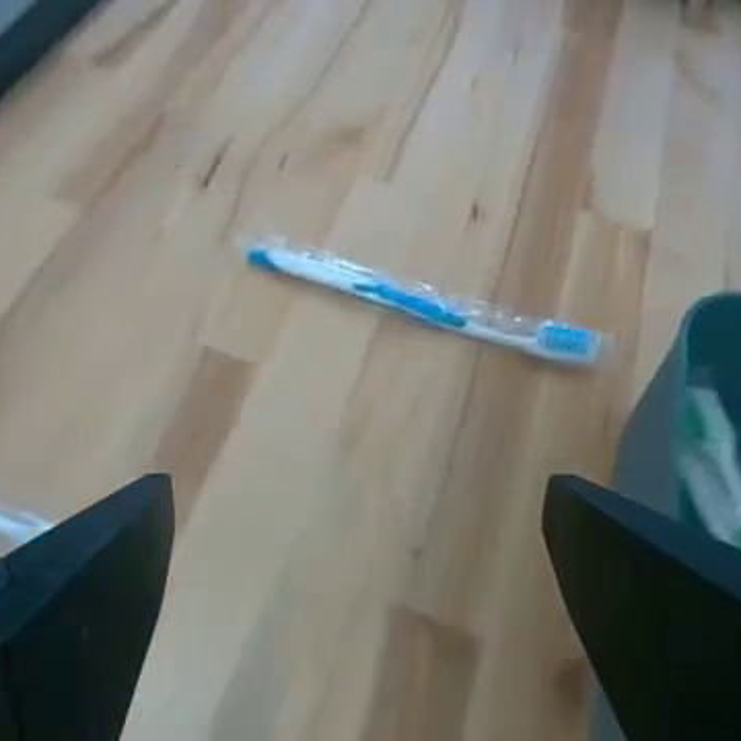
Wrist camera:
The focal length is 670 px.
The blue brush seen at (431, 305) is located 10 inches from the end effector's fingertips.
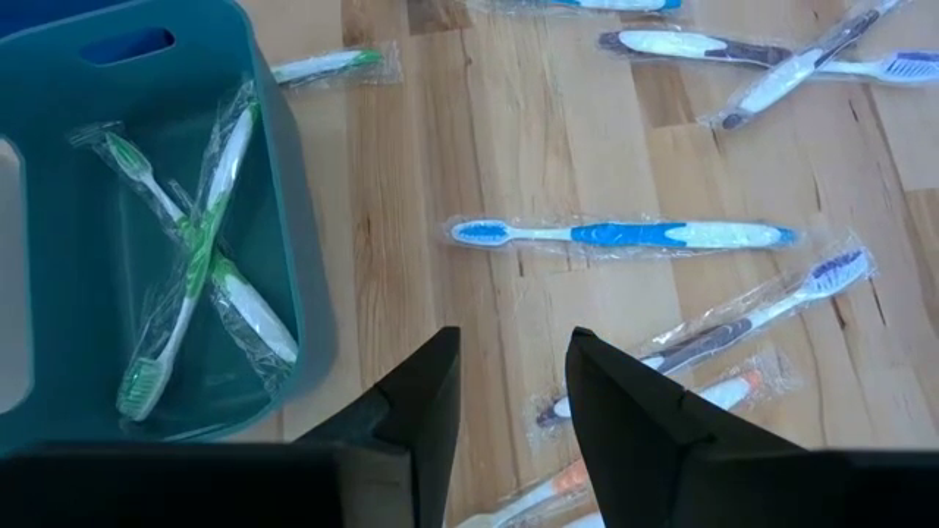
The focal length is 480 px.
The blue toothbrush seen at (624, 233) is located 7 inches from the end effector's fingertips.
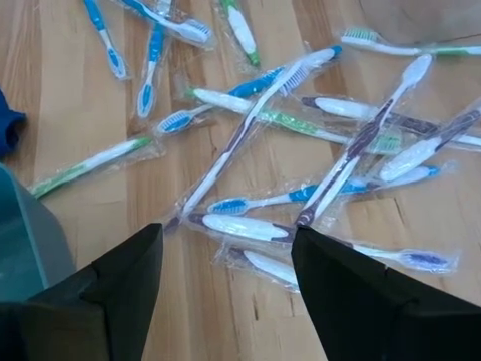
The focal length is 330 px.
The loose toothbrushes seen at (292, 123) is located 8 inches from the end effector's fingertips.
